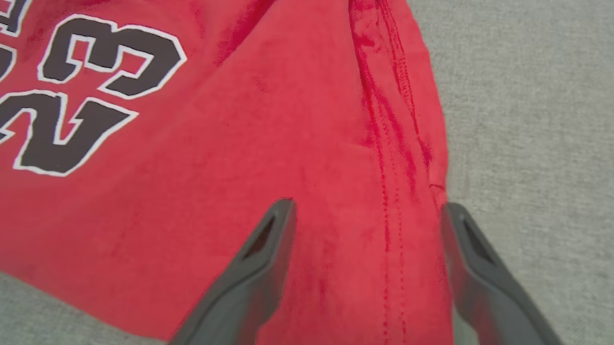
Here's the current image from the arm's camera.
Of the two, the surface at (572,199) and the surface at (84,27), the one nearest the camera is the surface at (572,199).
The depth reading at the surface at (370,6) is 0.201 m.
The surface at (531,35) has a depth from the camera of 0.174 m.
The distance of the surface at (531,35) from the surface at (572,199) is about 0.102 m.
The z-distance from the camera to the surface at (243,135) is 0.152 m.
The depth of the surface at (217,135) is 0.152 m.
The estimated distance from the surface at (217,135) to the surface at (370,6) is 0.114 m.
